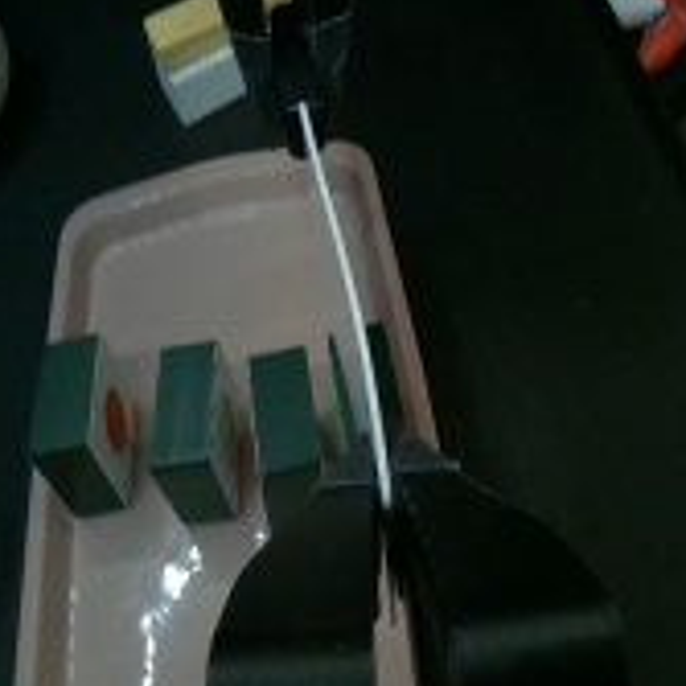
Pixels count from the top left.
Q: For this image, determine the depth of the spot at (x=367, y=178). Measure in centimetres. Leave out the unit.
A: 34.2
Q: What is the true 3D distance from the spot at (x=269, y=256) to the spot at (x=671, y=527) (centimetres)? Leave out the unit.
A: 21.1
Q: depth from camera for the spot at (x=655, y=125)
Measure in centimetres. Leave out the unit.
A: 35.9
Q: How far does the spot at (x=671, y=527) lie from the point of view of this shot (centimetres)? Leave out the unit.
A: 25.2
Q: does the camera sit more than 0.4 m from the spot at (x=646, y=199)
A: no
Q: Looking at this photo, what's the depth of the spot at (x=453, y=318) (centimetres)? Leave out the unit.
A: 31.0
